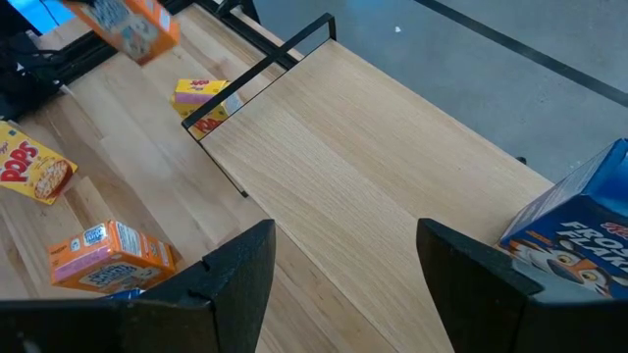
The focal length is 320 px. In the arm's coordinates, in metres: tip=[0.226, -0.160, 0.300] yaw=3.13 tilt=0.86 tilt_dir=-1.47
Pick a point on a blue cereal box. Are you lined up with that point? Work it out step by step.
Blue cereal box: pixel (565, 235)
Where the gripper would land if lowered vertically: (359, 298)
Offset right in the image: about 0.120 m
Offset up in the image: about 0.020 m
Image right, in the arm's axes = (cos(yaw), sin(yaw)) = (cos(3.13), sin(3.13)) = (-1.000, 0.012)
Image up, in the arm's axes = (-sin(yaw), cos(yaw)) = (-0.012, -1.000)
Move = offset right * image right + offset up * image up = 0.120 * (-1.000, 0.012) + 0.020 * (-0.012, -1.000) = (-0.120, -0.019) m
Target = tip + move = (0.226, -0.160) + (-0.120, -0.019) = (0.106, -0.179) m
Length of the move = sqrt((-0.120)^2 + (-0.019)^2) = 0.121 m
Lined up (within 0.02 m)? 0.121 >= 0.02, so no
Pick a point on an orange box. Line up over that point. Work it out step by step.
Orange box: pixel (110, 260)
Where the gripper would land if lowered vertically: (359, 298)
Offset right in the image: about -0.255 m
Offset up in the image: about 0.043 m
Image right, in the arm's axes = (cos(yaw), sin(yaw)) = (cos(3.13), sin(3.13)) = (-1.000, 0.012)
Image up, in the arm's axes = (-sin(yaw), cos(yaw)) = (-0.012, -1.000)
Move = offset right * image right + offset up * image up = -0.255 * (-1.000, 0.012) + 0.043 * (-0.012, -1.000) = (0.254, -0.046) m
Target = tip + move = (0.226, -0.160) + (0.254, -0.046) = (0.480, -0.206) m
Length of the move = sqrt(0.254^2 + (-0.046)^2) = 0.258 m
Lined up already (within 0.02 m)? 0.258 >= 0.02, so no
